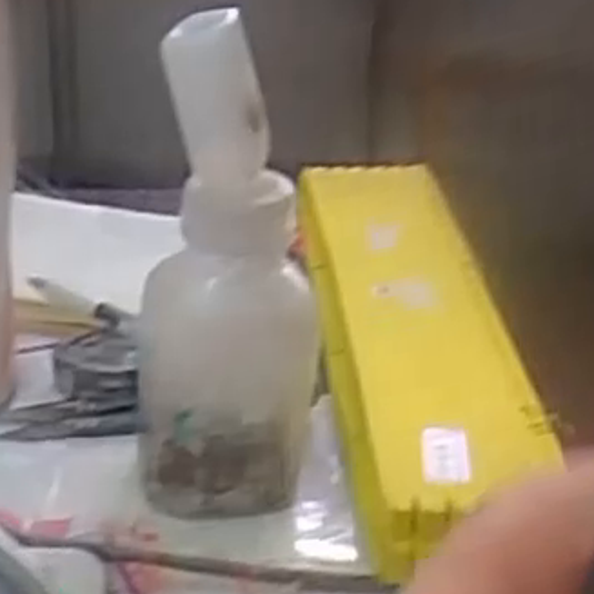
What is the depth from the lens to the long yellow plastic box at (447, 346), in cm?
54.0
